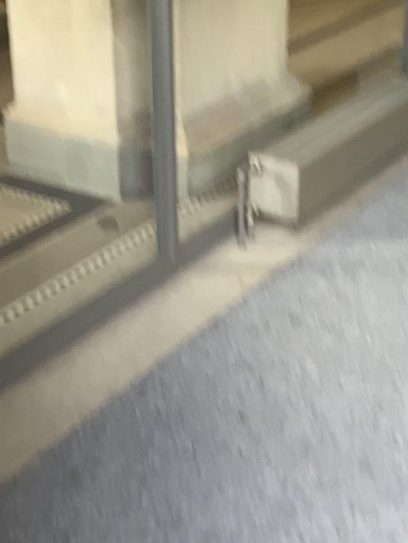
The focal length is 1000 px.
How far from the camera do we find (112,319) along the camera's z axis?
3.02 metres

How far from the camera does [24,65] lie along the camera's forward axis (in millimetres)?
3899

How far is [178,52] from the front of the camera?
371 cm

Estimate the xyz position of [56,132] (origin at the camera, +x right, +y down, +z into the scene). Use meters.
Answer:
(-0.59, -0.56, 3.94)

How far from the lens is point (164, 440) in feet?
8.16

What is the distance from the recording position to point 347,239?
3515mm

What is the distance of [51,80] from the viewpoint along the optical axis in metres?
3.87

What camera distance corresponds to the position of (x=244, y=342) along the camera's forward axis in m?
2.90

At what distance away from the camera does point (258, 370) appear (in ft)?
9.07

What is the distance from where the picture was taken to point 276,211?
135 inches

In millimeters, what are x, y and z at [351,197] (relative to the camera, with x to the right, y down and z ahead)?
(570, -286, 3837)
